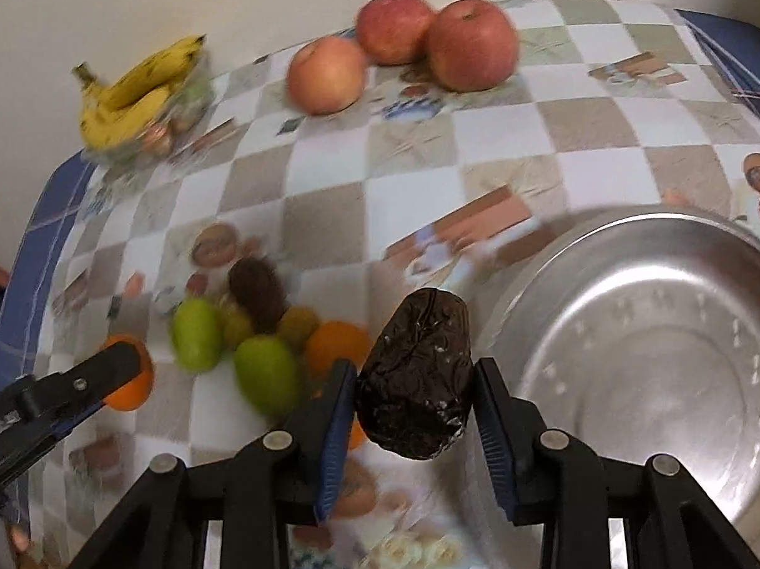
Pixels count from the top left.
the dark wrinkled fruit @ column 413, row 395 span across: 3 cm.
deeper object, the dark wrinkled fruit @ column 413, row 395 vs the steel bowl @ column 656, row 330: The steel bowl.
